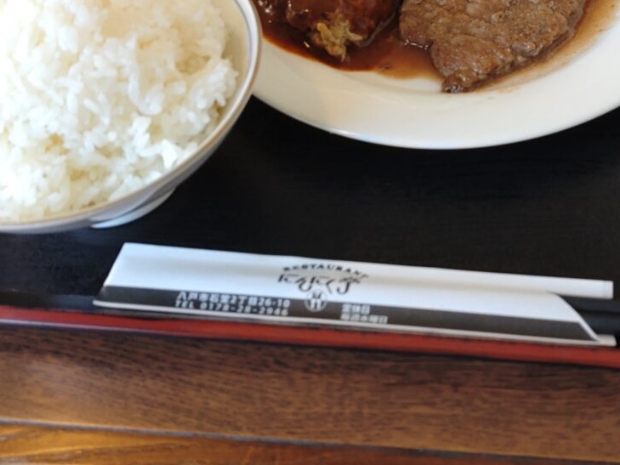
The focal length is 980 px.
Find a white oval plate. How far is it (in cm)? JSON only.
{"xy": [514, 98], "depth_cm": 41.6}
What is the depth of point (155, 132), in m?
0.368
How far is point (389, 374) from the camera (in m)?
0.347
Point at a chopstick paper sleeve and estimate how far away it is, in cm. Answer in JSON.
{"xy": [347, 295], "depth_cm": 35.3}
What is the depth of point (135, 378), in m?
0.349
